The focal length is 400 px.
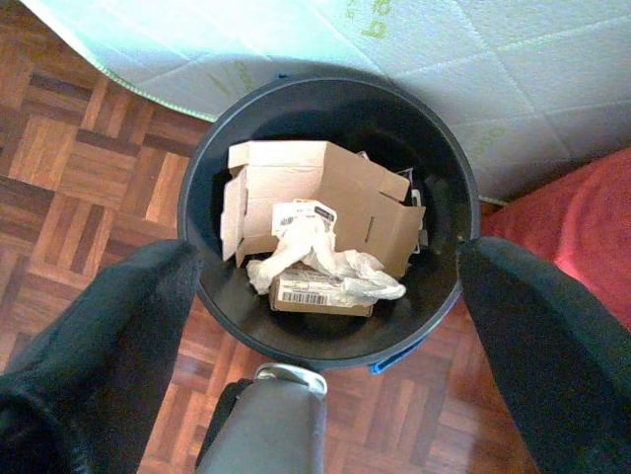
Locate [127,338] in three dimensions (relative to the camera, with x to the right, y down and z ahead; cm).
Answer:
(-3.0, 1.6, 6.4)

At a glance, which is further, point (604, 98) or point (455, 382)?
point (455, 382)

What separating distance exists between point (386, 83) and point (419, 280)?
221 millimetres

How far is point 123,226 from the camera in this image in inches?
27.78

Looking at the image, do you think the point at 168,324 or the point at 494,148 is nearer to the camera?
the point at 168,324

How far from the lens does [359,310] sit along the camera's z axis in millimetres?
494

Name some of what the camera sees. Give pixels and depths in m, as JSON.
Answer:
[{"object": "black trash bin", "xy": [325, 91], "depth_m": 0.430}, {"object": "flattened cardboard box", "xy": [325, 193], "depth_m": 0.517}]

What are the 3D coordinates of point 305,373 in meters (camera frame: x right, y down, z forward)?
(-0.008, 0.118, 0.344)

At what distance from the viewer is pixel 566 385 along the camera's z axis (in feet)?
0.214

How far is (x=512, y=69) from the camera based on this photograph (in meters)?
0.340

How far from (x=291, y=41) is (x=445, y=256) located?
280 mm

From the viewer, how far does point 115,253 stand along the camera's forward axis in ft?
2.311

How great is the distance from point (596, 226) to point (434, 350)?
38.4cm

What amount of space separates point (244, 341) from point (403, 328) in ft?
0.526

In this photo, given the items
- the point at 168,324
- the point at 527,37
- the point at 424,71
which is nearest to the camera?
the point at 168,324

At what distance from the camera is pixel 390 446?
2.134 feet

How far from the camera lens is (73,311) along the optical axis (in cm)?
6.4

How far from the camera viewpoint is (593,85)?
0.330 m
